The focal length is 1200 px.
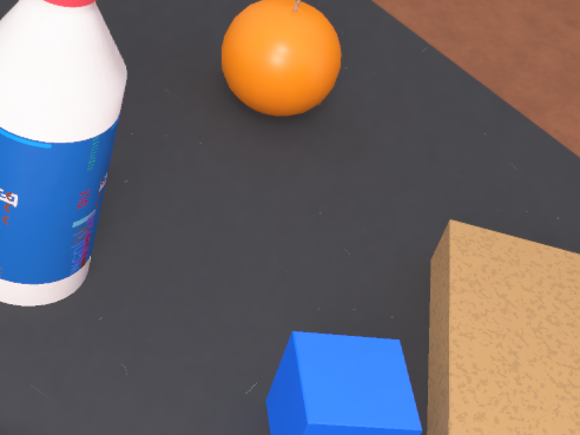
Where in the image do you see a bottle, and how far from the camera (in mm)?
(40, 133), 501 mm

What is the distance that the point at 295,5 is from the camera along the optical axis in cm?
69.8

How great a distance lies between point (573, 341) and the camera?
1.976 feet

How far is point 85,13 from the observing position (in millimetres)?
491

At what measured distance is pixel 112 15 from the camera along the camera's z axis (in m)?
0.769

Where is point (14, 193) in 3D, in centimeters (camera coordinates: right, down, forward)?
(-12.1, -1.0, 52.4)

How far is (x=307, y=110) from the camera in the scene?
0.720 m

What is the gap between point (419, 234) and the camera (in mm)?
686

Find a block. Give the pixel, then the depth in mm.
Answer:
(341, 415), 503 mm

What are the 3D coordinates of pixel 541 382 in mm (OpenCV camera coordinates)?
(120, 79, 575)

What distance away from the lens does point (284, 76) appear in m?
0.690

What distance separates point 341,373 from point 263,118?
247 mm

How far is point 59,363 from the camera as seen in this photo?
551mm
